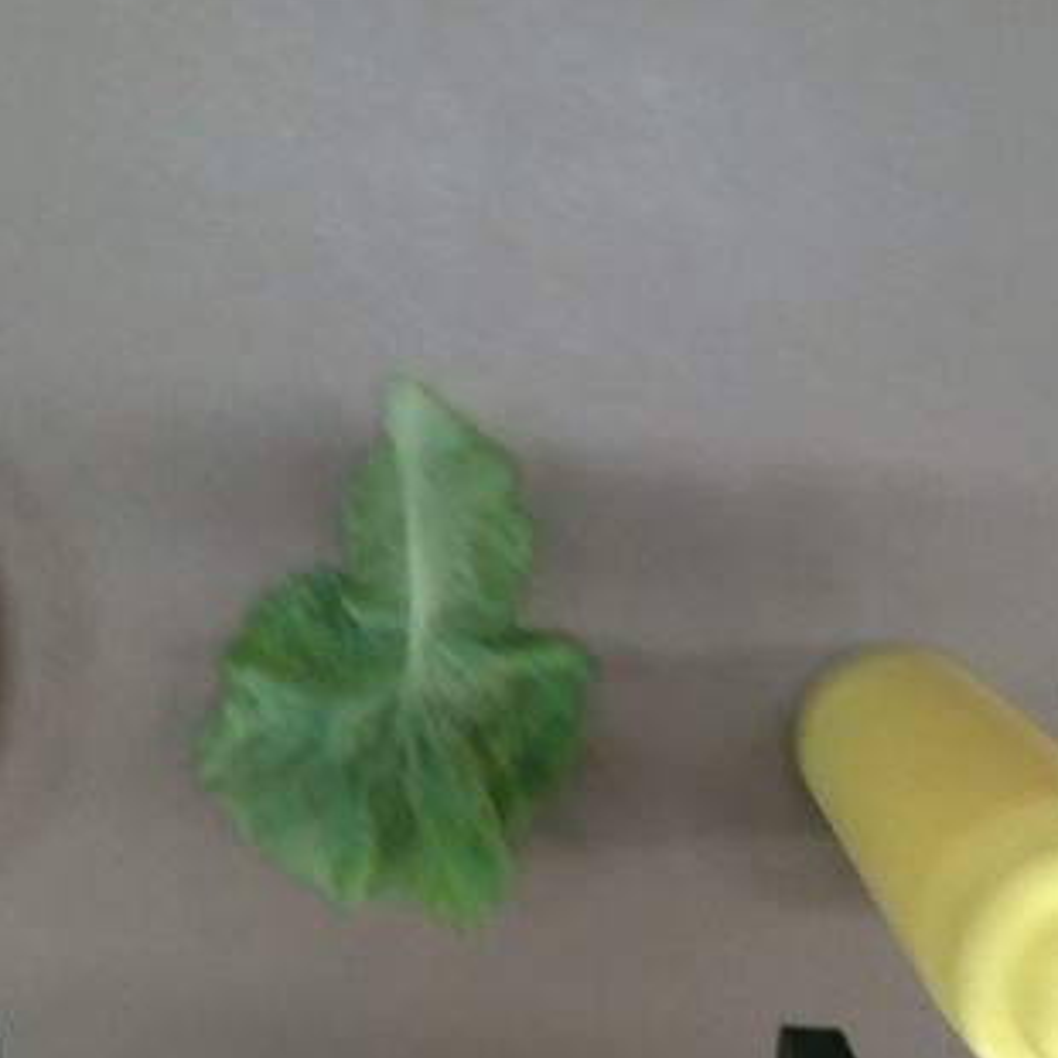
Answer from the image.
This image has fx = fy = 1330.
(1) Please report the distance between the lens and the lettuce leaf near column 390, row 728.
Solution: 16.4in
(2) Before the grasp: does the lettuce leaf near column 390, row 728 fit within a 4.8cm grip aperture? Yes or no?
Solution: no
